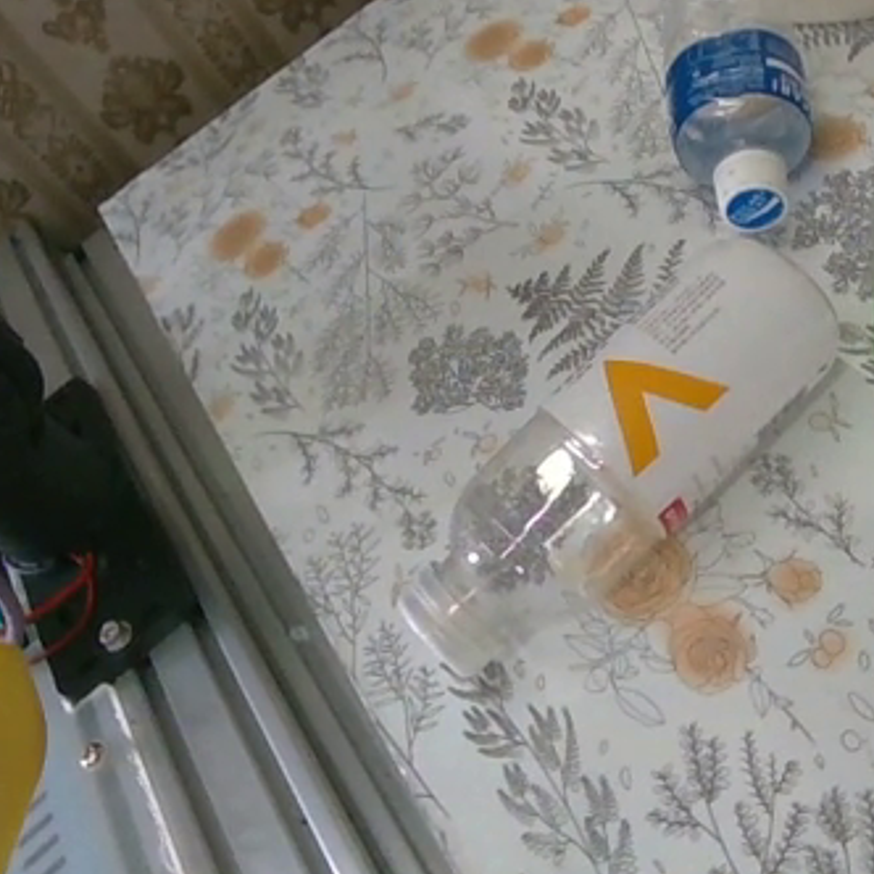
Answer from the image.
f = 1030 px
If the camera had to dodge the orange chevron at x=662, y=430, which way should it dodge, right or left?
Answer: left
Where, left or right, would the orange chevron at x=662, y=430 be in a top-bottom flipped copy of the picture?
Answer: right
